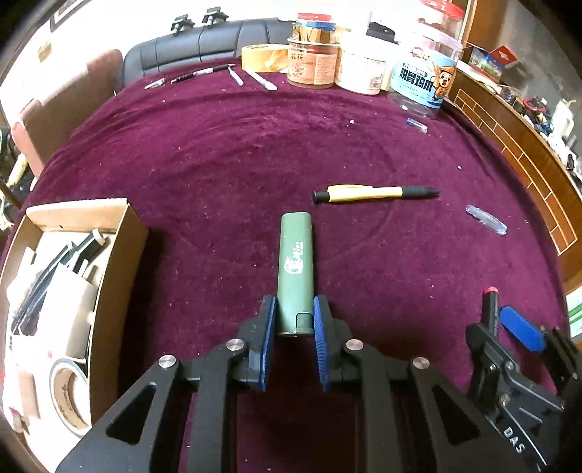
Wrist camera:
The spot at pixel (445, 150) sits 23.1 cm from the camera.
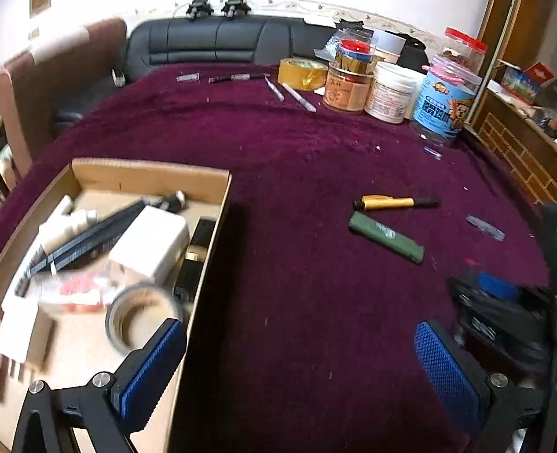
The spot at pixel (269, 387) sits 15.1 cm from the camera.
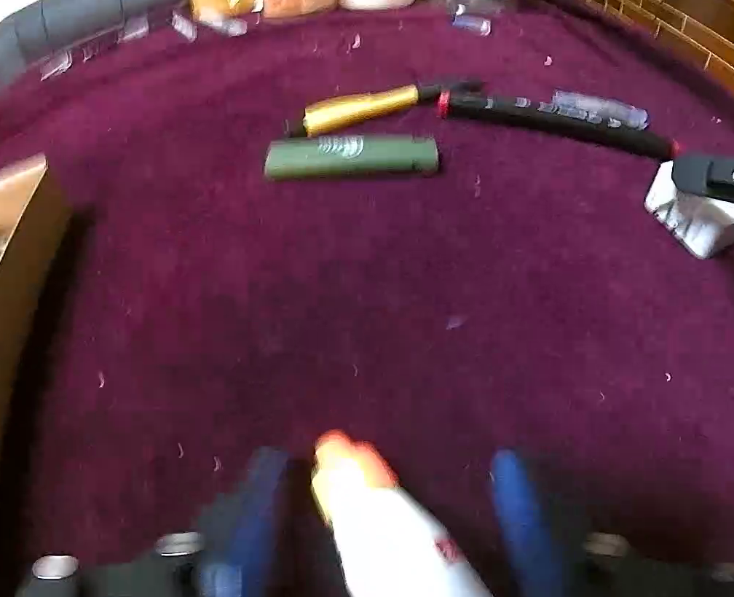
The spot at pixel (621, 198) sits 18.9 cm from the camera.
